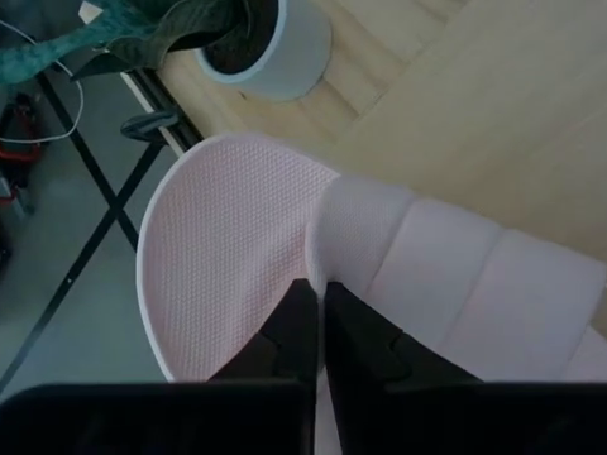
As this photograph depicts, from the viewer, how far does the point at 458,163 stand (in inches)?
6.43

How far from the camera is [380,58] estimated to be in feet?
1.064

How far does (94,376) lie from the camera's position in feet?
6.648

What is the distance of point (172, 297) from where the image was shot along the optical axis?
0.126 m

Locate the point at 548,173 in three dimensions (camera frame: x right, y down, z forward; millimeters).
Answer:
(86, -19, 148)

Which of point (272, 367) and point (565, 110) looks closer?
point (272, 367)

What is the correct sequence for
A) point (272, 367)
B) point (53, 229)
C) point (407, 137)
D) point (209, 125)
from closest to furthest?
point (272, 367) < point (407, 137) < point (209, 125) < point (53, 229)

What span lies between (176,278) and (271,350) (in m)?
0.070

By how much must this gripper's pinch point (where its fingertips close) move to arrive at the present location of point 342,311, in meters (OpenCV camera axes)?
(0.003, -0.003, -0.024)

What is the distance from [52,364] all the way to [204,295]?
8.623ft

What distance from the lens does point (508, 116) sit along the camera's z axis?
6.07 inches

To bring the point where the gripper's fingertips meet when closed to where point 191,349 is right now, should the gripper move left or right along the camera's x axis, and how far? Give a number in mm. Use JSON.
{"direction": "left", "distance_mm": 40}

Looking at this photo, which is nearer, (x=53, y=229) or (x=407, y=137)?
(x=407, y=137)

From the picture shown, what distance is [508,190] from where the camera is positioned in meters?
0.155

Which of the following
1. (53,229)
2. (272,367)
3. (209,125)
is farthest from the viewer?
(53,229)

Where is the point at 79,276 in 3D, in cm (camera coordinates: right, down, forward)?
(-117.2, 25.4, 207.0)

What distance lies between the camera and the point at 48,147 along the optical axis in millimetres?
2180

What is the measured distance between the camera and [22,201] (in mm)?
2350

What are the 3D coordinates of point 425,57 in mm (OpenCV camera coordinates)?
(49, -69, 169)

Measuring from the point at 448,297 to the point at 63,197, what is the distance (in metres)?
2.423

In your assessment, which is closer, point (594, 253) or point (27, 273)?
point (594, 253)

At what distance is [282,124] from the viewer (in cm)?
37.0

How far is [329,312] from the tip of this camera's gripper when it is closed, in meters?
0.021

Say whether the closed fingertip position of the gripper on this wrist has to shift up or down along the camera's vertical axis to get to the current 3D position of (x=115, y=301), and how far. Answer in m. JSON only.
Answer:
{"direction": "down", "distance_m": 0.336}

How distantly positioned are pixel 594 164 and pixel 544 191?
0.055 ft

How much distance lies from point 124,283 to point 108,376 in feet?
1.616

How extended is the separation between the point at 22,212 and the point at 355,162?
108.70 inches
